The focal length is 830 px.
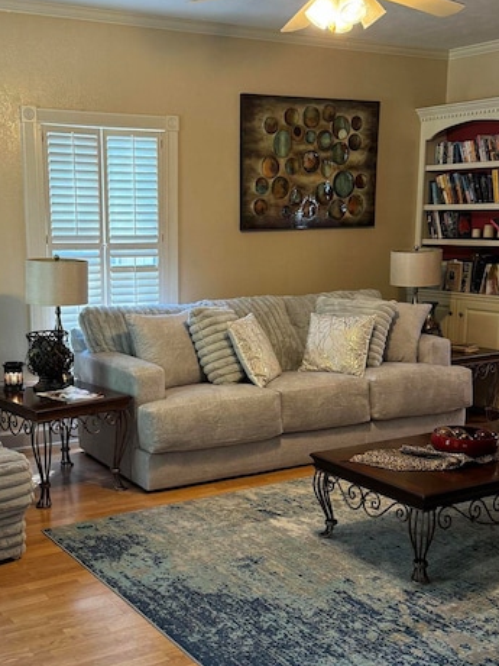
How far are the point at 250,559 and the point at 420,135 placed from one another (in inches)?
164

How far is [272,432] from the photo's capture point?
4.75m

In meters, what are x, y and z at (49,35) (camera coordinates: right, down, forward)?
(-1.18, -1.75, 4.95)

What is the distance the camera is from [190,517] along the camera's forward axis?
13.5 feet

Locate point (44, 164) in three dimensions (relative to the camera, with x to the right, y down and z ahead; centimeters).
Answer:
(-123, -101, 498)

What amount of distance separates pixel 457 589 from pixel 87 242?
305 cm

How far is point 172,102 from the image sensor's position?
5.45 meters

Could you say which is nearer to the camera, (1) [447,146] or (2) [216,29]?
(2) [216,29]

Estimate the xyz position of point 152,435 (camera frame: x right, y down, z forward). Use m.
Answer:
(-0.51, 0.54, 4.34)

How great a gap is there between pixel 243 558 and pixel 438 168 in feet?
13.1

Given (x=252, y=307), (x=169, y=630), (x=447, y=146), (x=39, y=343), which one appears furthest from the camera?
(x=447, y=146)

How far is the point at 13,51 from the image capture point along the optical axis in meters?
4.83

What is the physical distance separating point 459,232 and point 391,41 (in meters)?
1.49

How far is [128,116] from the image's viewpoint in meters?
5.24

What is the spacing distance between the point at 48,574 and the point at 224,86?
11.5 feet

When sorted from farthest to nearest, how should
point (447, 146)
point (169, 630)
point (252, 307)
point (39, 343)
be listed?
1. point (447, 146)
2. point (252, 307)
3. point (39, 343)
4. point (169, 630)

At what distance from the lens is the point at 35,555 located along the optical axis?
12.0 ft

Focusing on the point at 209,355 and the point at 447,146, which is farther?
the point at 447,146

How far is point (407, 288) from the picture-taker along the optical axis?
677 cm

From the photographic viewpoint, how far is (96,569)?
11.5ft

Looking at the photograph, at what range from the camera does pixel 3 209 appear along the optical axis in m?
4.87

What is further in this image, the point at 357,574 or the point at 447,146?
the point at 447,146

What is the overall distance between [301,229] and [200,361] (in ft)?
5.29
